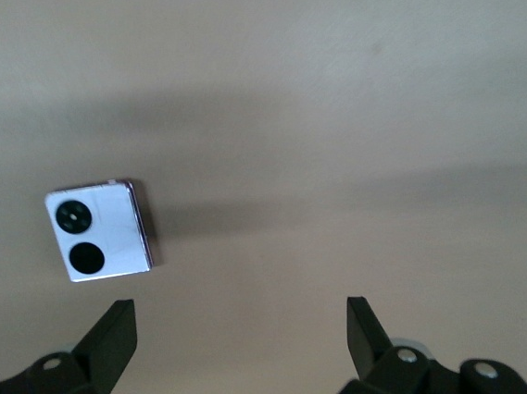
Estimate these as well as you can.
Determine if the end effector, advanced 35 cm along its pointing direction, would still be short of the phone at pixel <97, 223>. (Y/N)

N

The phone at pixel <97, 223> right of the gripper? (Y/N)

N

